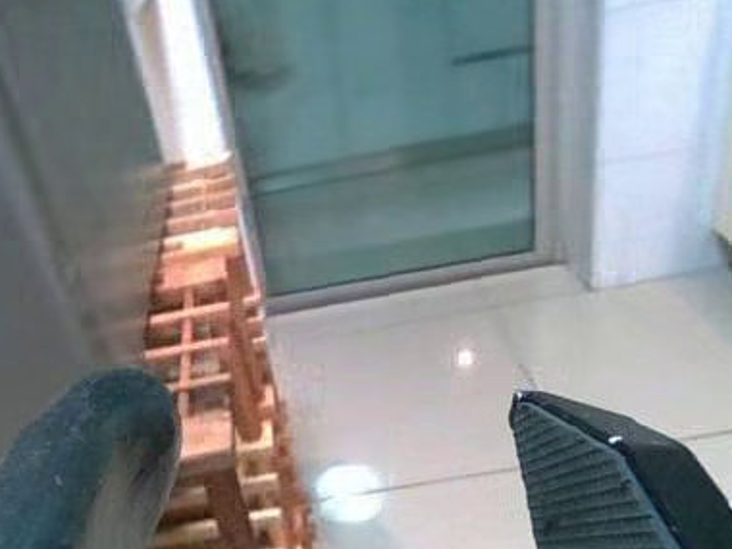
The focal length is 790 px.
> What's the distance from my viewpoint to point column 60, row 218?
15.4 inches
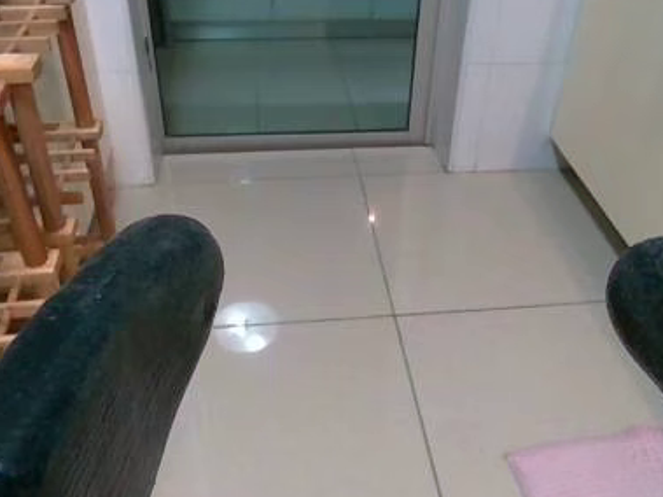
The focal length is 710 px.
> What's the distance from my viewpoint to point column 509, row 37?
52.9 inches
